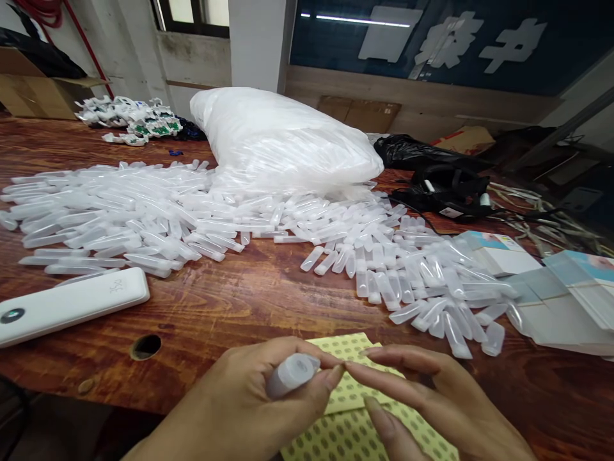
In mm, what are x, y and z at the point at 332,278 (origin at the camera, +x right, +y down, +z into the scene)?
(42, 109, 360)

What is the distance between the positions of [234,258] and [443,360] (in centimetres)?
29.5

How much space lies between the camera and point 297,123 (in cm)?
45.0

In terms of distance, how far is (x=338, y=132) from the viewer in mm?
460

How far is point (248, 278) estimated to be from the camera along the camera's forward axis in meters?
0.321

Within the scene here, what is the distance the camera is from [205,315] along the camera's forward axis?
259 millimetres

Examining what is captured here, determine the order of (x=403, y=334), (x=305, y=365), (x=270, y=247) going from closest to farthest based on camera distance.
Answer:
1. (x=305, y=365)
2. (x=403, y=334)
3. (x=270, y=247)

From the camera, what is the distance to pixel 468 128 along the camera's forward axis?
183.1cm

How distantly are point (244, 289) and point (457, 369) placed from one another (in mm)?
246

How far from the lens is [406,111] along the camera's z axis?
5.837 ft

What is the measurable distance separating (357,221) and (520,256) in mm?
305

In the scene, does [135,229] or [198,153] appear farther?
[198,153]

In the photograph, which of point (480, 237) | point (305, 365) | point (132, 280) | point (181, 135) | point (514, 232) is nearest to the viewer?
point (305, 365)

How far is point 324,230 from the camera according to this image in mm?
417

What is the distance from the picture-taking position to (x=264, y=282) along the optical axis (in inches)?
12.64

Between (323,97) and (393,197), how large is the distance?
166.3 centimetres

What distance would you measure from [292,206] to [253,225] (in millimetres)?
97

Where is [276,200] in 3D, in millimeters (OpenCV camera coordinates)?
(-67, -83, 424)

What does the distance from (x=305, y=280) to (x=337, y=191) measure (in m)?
0.300

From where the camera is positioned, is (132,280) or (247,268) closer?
(132,280)

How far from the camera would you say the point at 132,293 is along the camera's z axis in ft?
0.771

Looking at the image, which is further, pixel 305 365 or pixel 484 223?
pixel 484 223

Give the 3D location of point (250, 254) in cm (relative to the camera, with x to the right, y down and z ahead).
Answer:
(-10.5, 5.8, 36.0)
